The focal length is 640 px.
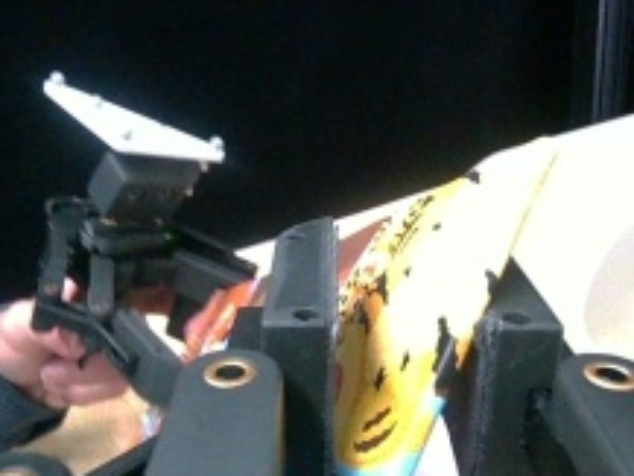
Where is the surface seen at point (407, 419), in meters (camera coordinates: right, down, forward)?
(0.012, 0.024, 0.082)

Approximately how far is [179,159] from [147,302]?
0.081 metres

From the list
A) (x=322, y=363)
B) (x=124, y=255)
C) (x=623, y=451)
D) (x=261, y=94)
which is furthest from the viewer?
(x=261, y=94)

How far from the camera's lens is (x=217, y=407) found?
0.067 metres

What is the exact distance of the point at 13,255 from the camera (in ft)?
3.358

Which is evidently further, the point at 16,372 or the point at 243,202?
the point at 243,202

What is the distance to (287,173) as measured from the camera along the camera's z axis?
1197mm

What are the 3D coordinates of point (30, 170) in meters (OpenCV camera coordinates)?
(-0.445, -0.104, 0.988)

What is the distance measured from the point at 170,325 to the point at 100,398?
0.067m

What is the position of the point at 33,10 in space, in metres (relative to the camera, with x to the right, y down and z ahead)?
(-0.402, -0.323, 0.905)

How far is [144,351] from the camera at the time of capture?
0.256m

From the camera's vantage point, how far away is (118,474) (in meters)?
0.067

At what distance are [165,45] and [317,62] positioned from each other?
0.273 m

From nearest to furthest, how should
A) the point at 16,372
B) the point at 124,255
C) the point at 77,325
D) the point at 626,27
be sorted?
the point at 77,325, the point at 124,255, the point at 16,372, the point at 626,27

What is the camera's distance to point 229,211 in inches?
46.12

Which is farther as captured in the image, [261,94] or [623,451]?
[261,94]

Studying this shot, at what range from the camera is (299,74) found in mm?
1134

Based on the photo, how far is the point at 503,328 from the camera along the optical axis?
7.8 centimetres

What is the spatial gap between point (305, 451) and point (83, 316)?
21.5cm

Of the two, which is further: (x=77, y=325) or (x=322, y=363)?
(x=77, y=325)

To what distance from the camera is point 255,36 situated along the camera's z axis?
106.9cm

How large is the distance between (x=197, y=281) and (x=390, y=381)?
0.257 metres

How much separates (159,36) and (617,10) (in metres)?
0.982
